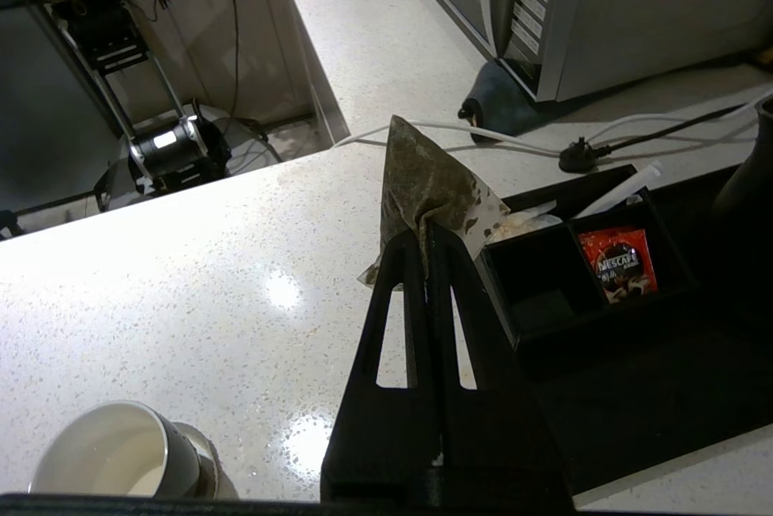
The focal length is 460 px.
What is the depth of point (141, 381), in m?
0.44
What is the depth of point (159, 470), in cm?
35.9
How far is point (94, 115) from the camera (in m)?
1.46
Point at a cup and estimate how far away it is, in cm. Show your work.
Pixel: (116, 447)
Endpoints: (49, 446), (212, 452)
Apparent size = sqrt((212 - 49)^2 + (452 - 446)^2) = 163 px
Physical size ≈ 11.4 cm
Distance = focal length * physical size / apparent size = 460 * 11.4 / 163 = 32.2 cm
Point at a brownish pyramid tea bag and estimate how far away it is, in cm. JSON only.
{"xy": [428, 183], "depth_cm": 12.5}
